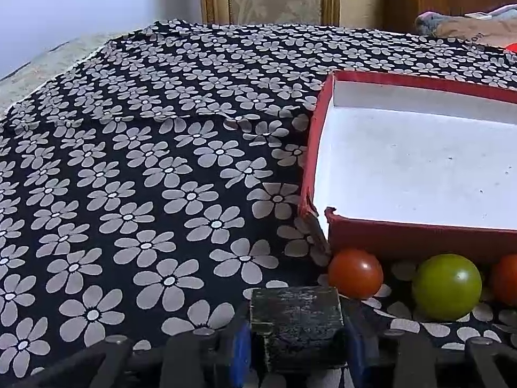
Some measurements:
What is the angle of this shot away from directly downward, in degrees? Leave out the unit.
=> 54
